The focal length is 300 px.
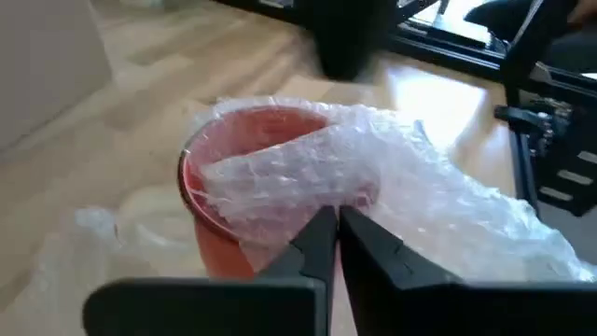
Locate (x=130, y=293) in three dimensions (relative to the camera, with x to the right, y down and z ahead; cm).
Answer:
(-2.0, 1.4, 3.5)

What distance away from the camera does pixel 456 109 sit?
1.276 ft

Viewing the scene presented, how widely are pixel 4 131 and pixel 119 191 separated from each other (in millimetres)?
118

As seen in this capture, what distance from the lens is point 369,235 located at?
0.260 ft

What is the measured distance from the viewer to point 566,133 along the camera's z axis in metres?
0.466

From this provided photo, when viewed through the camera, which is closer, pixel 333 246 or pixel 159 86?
pixel 333 246

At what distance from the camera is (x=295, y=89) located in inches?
15.13

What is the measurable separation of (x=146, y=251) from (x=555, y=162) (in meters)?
0.610

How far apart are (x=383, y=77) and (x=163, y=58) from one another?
307mm

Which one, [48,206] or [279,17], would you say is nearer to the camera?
[48,206]

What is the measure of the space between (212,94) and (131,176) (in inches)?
5.69

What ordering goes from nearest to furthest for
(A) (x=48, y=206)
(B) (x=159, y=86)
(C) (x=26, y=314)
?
(C) (x=26, y=314) < (A) (x=48, y=206) < (B) (x=159, y=86)

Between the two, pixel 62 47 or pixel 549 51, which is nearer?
pixel 62 47

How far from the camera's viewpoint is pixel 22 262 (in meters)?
0.191

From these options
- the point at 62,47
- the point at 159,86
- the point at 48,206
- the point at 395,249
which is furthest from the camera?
the point at 159,86

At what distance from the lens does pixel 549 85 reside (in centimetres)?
43.7

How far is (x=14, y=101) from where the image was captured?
254mm

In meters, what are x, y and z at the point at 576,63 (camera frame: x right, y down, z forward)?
(0.402, -0.157, 0.436)

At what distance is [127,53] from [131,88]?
0.309 ft

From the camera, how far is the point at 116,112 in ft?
1.020

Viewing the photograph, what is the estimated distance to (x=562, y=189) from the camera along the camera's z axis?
0.520 metres

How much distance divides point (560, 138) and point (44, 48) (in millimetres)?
676

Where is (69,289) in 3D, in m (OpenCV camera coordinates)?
(-0.142, 0.072, 0.182)
